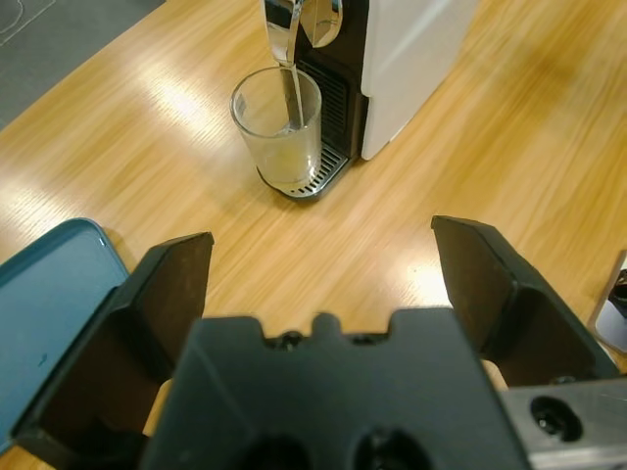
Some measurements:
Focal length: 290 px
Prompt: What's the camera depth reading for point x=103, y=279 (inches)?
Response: 11.9

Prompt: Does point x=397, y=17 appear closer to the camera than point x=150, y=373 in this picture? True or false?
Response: False

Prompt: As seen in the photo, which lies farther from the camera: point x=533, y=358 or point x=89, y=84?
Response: point x=89, y=84

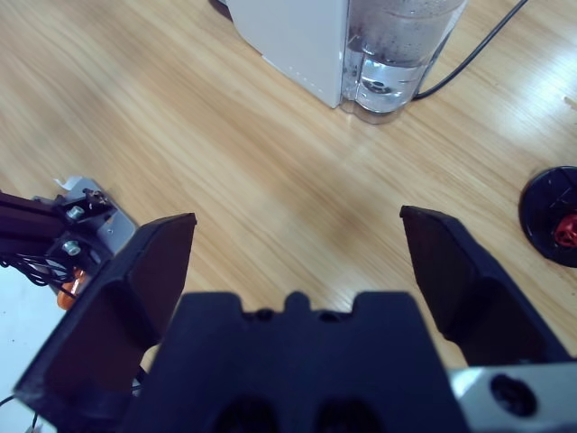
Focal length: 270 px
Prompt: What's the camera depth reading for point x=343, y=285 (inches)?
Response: 11.7

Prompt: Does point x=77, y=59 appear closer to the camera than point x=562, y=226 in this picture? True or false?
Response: False

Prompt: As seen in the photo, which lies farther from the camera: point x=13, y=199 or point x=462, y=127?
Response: point x=462, y=127

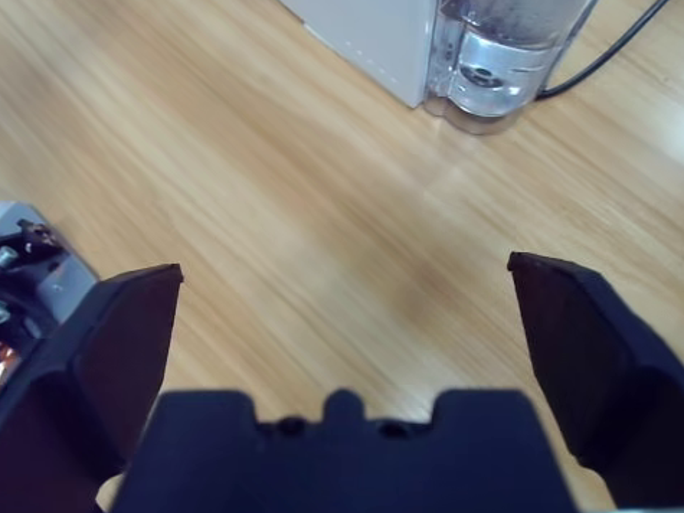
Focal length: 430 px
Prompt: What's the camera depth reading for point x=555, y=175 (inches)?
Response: 12.9

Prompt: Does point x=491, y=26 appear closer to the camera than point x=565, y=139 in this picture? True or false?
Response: True

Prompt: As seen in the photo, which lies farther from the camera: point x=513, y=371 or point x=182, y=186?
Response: point x=182, y=186

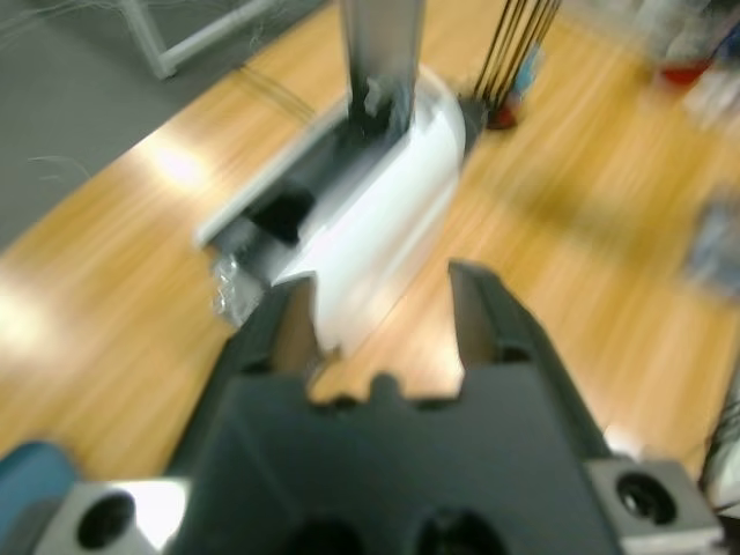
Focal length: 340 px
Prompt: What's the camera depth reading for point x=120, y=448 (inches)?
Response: 13.5

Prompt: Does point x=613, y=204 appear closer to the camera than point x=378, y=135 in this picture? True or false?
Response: False

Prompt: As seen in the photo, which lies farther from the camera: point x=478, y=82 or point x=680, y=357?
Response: point x=478, y=82

